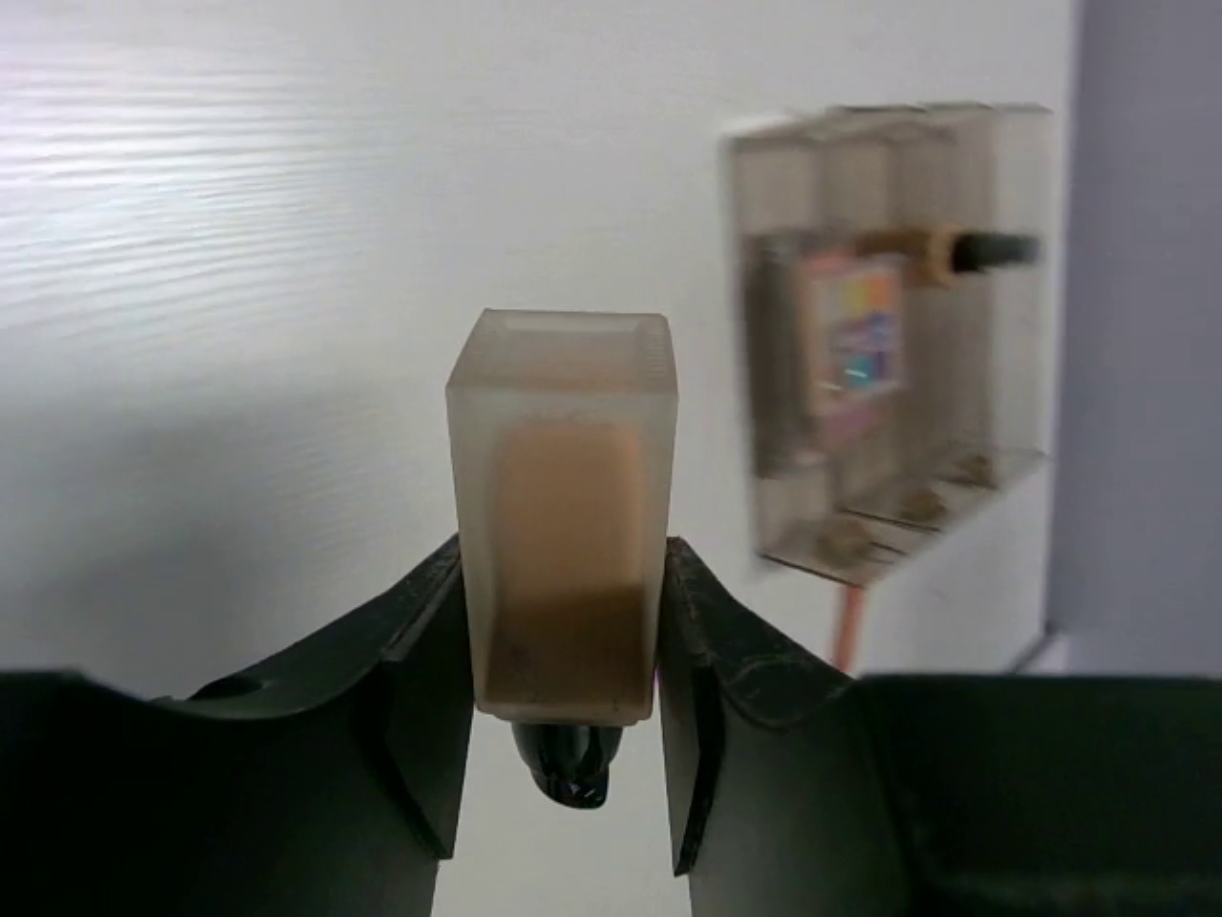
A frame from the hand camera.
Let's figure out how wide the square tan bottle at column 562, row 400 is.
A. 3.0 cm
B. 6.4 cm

A

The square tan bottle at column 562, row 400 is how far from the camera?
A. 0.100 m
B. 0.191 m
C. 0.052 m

A

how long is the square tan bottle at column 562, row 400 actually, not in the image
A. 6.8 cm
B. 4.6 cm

A

